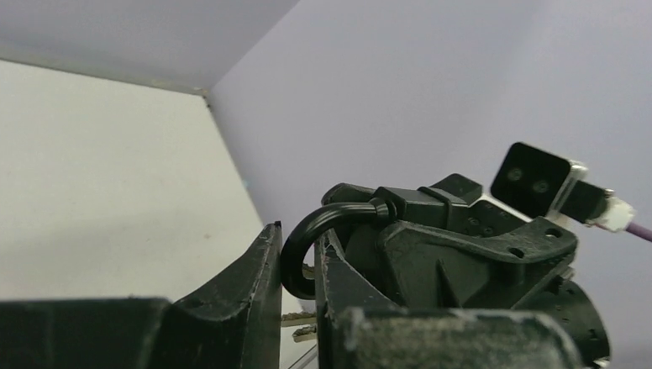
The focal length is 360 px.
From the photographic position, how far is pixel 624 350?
0.660m

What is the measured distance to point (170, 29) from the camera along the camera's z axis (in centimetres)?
76.6

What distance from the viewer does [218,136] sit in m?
0.941

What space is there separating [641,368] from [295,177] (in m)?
0.773

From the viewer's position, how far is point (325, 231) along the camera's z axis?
0.443ft

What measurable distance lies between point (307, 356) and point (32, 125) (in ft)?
2.258

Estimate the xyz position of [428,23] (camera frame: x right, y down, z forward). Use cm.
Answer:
(20.9, -33.1, 75.7)

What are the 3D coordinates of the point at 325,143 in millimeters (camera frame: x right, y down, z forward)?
(-2, -98, 874)

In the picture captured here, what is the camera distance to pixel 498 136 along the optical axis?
71.0 cm

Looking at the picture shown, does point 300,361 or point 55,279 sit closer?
point 55,279

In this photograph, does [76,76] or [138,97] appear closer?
[76,76]

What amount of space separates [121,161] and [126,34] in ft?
0.866

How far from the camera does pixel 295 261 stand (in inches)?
5.14

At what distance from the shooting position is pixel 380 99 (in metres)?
0.810

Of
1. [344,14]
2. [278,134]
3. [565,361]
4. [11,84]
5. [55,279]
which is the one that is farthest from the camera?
[278,134]

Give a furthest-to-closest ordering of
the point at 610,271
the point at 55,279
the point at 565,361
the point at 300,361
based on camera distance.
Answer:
1. the point at 300,361
2. the point at 610,271
3. the point at 55,279
4. the point at 565,361

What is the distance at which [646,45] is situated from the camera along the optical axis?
2.011ft

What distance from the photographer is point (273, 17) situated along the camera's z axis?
2.908 ft

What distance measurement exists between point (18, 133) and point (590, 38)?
0.960 m

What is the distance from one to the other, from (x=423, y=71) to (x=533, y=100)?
0.705ft

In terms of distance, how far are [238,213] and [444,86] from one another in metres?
0.532

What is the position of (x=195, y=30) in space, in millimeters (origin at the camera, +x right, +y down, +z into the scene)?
(-290, -341, 801)
